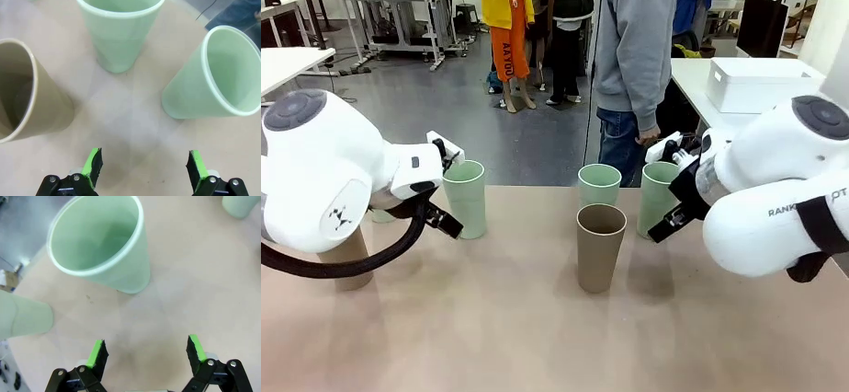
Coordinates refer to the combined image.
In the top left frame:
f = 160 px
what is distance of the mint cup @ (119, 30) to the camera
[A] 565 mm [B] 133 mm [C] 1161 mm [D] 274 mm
[B] 133 mm
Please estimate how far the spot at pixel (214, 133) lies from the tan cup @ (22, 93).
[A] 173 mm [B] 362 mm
[B] 362 mm
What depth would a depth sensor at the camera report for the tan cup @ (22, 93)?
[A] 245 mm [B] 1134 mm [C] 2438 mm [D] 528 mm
[A] 245 mm
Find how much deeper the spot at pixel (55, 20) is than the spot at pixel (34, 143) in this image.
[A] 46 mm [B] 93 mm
[A] 46 mm
